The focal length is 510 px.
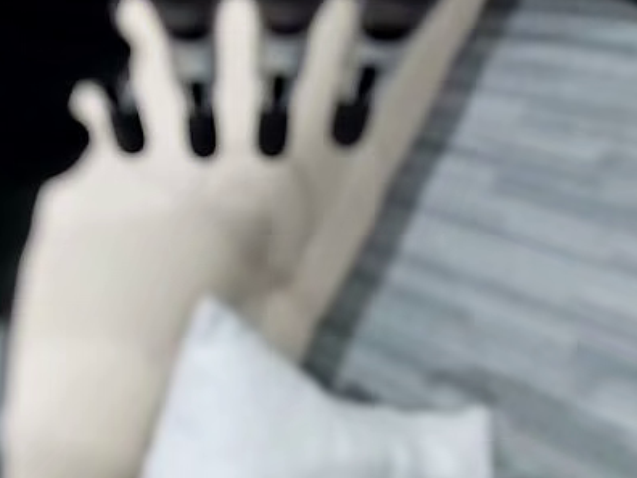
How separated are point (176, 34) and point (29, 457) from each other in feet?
0.96

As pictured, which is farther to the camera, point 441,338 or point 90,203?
point 441,338

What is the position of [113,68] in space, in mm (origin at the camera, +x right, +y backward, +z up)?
(-28, -66, 23)

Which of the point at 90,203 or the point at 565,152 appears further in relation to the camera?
the point at 565,152

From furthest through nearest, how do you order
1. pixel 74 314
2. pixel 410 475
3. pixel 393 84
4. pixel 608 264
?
1. pixel 608 264
2. pixel 393 84
3. pixel 410 475
4. pixel 74 314

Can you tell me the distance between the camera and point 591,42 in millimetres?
769

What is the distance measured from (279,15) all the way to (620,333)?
0.65 metres

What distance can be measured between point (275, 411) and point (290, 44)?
0.937ft

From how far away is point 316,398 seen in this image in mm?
387

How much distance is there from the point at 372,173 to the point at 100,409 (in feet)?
1.30

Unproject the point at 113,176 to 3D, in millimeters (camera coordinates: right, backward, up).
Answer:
(-139, -329, 43)

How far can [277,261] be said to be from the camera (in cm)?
48.1

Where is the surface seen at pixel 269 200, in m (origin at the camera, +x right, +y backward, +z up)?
(-0.043, -0.437, 0.034)

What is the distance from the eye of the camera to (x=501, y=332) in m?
0.66

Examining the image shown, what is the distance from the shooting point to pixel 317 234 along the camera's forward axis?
1.742 ft

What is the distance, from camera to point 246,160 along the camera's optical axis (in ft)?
1.35

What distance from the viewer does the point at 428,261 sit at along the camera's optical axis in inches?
27.88

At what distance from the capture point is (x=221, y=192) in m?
0.40

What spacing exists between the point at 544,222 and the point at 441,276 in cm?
14.3

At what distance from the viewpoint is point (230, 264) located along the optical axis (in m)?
0.42

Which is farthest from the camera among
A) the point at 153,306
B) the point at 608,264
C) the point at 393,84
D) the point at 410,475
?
the point at 608,264

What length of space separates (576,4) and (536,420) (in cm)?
58.9
